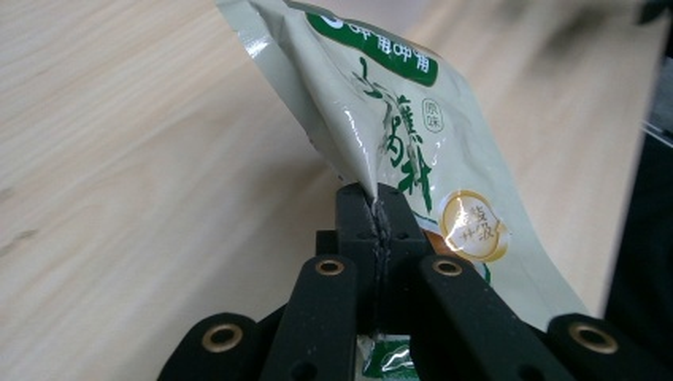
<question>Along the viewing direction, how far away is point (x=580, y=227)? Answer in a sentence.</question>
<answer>Point (x=580, y=227) sits 21.4 cm from the camera.</answer>
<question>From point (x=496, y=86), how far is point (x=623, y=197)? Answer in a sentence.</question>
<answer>Point (x=623, y=197) lies at a distance from point (x=496, y=86) of about 11.5 cm.</answer>
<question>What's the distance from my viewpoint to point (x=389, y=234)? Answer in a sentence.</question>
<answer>Seen from the camera, point (x=389, y=234) lies at a depth of 8.2 cm.</answer>
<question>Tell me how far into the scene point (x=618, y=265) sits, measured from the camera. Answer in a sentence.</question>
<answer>From the lens, point (x=618, y=265) is about 26.2 cm away.</answer>
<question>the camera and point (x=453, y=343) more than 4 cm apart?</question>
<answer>yes</answer>
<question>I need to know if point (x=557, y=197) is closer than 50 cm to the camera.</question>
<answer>yes</answer>
